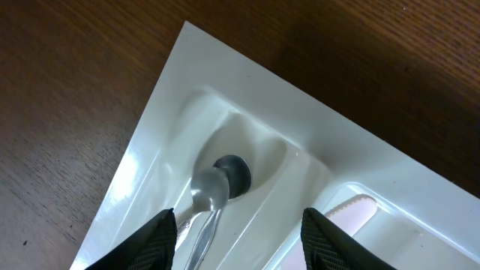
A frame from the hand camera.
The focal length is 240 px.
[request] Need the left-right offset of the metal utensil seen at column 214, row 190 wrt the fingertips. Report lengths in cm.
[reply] 1.5 centimeters to the left to line up with the metal utensil seen at column 214, row 190.
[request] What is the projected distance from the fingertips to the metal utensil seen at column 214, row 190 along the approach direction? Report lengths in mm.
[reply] Roughly 41 millimeters.
